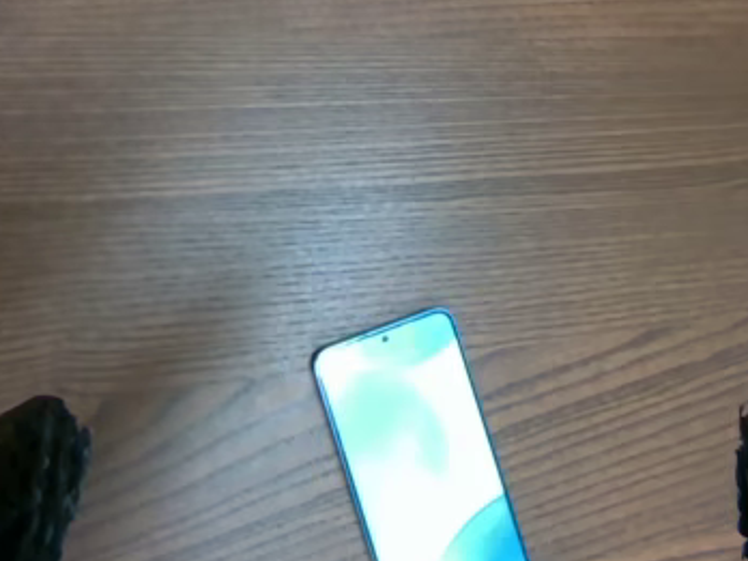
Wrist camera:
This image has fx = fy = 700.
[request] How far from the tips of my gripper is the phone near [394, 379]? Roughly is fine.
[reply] About 259 mm
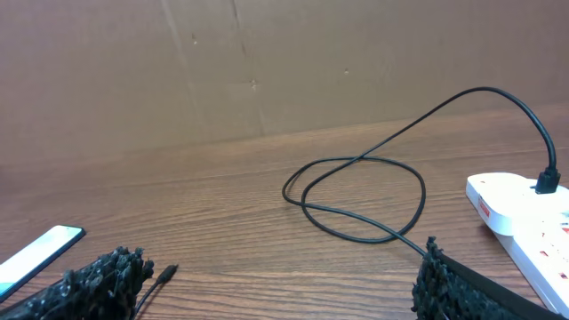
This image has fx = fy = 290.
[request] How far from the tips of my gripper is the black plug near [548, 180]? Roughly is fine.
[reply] About 303 mm
